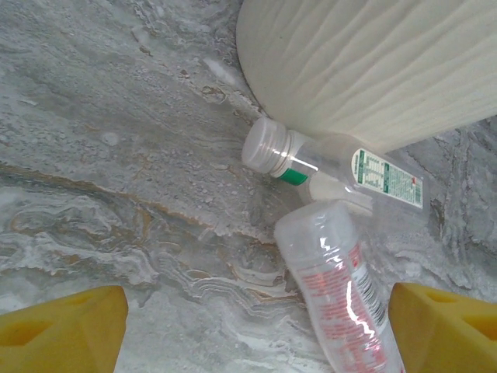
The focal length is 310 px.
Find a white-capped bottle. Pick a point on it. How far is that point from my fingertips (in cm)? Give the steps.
Where the fingertips would meet: pixel (256, 301), depth ≈ 9.3 cm
White-capped bottle: pixel (316, 236), depth ≈ 21.2 cm
Forward = object depth - fingertip depth = 21.2 - 9.3 = 11.9 cm
Right of the fingertips ≈ 4.3 cm
Down from the fingertips ≈ -0.1 cm
Total distance = √(forward² + right² + down²) = √(11.9² + 4.3² + (-0.1)²) = 12.7 cm
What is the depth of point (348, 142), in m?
0.237
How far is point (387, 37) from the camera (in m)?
0.177
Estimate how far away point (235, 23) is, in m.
0.297
